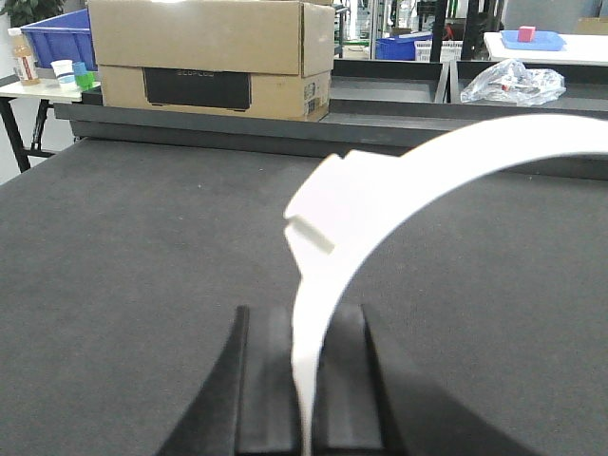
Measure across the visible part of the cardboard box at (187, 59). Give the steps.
True size: about 50.9 cm
Endpoints: (96, 59), (332, 59)
Apparent size = 332 - 96 = 236 px
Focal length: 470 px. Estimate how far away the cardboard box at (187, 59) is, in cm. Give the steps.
Depth = focal length * true size / apparent size = 470 * 50.9 / 236 = 101.4 cm
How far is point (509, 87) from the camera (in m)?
1.436
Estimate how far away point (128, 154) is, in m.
1.003
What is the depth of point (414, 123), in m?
1.071
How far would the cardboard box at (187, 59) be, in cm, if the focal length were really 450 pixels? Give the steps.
Depth = focal length * true size / apparent size = 450 * 50.9 / 236 = 97.1 cm
